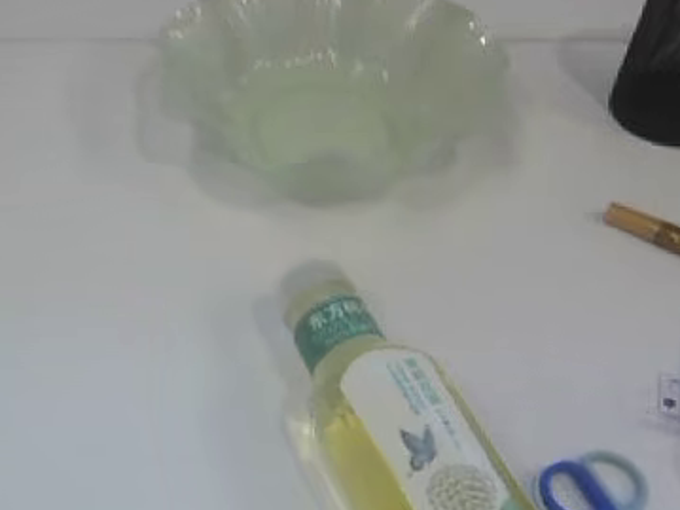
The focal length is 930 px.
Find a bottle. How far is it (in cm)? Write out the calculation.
Pixel: (423, 482)
Edges: (339, 492), (473, 413)
Size in the image = √((473 − 339)² + (492 − 413)²) = 156 px
Physical size ≈ 6.7 cm
Distance from the camera = focal length × physical size / size in the image = 930 × 6.7 / 156 = 39.9 cm
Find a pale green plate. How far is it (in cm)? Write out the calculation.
Pixel: (330, 78)
Edges: (163, 83), (502, 83)
Size in the image = 502 − 163 = 339 px
Physical size ≈ 20.7 cm
Distance from the camera = focal length × physical size / size in the image = 930 × 20.7 / 339 = 56.8 cm
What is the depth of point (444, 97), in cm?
59.1
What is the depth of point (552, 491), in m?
0.438
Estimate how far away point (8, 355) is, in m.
0.482
